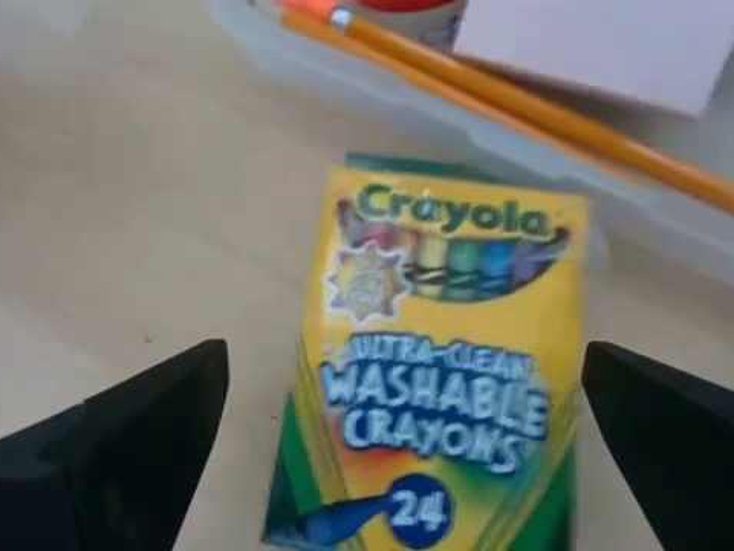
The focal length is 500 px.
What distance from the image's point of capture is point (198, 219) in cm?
17.4

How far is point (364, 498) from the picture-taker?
0.402 feet

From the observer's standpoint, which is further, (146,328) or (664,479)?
(146,328)

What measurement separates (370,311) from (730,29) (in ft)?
0.45

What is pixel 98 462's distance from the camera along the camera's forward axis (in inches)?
2.43

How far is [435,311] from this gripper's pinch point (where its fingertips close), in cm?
2.7

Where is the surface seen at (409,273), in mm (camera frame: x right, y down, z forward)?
(12, -1, 137)

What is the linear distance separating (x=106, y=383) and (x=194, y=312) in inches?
1.43

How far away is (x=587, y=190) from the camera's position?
161 millimetres

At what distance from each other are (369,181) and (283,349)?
6.0 cm

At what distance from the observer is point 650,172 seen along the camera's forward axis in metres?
0.16

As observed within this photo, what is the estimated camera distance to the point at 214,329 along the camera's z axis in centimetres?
16.4

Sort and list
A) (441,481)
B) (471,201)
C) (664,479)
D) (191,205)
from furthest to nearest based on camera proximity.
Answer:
(191,205)
(471,201)
(441,481)
(664,479)

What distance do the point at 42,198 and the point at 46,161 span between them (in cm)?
1.5

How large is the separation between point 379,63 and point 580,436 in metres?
0.14

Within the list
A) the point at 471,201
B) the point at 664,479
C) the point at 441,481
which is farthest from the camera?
the point at 471,201

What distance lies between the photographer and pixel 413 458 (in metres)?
0.12

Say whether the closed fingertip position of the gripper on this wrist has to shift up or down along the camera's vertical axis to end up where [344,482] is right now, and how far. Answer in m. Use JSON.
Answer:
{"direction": "down", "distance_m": 0.033}

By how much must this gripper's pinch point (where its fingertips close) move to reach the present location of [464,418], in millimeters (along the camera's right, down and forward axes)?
(13, 17, 16)

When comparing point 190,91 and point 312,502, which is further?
point 190,91

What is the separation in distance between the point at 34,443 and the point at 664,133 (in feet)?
0.64

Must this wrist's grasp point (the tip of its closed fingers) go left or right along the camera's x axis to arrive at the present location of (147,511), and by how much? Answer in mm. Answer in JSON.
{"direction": "left", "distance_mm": 44}

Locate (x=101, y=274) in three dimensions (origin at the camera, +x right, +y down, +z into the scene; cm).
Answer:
(-9.2, 0.0, 17.1)

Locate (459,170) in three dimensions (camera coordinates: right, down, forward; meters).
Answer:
(0.028, -0.032, 0.153)

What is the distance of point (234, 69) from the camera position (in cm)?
19.1

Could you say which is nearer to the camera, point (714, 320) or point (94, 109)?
point (714, 320)

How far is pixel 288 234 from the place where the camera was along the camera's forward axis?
0.560ft
